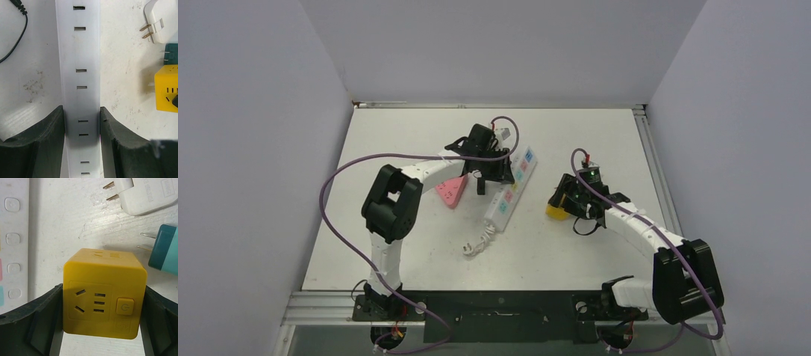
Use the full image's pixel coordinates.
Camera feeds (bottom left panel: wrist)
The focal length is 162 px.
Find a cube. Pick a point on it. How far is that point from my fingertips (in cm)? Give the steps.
Where the fingertips would meet: pixel (101, 286), depth ~ 14.9 cm
Cube: pixel (105, 289), depth ~ 11.2 cm
Forward = object depth - fingertip depth = 11.2 - 14.9 = -3.7 cm
Right of the fingertips ~ 0.3 cm
Down from the fingertips ~ -0.3 cm
Straight-line distance = sqrt(forward**2 + right**2 + down**2) = sqrt((-3.7)**2 + 0.3**2 + (-0.3)**2) = 3.7 cm
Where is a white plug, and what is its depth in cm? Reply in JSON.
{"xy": [149, 195], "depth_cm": 14.3}
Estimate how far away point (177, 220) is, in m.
0.154
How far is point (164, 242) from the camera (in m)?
0.140
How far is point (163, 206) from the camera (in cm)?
14.2
